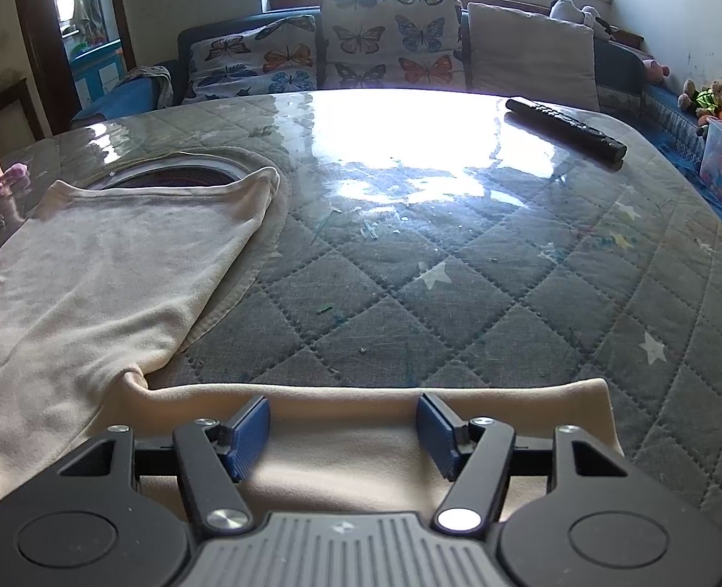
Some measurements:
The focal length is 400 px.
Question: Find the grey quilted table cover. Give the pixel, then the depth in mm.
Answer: column 448, row 286, 228 mm

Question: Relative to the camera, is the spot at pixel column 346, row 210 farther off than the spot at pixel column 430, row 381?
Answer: yes

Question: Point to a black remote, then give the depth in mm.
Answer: column 563, row 132, 400 mm

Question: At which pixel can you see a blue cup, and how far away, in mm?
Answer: can't see any blue cup

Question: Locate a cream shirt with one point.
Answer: column 93, row 281

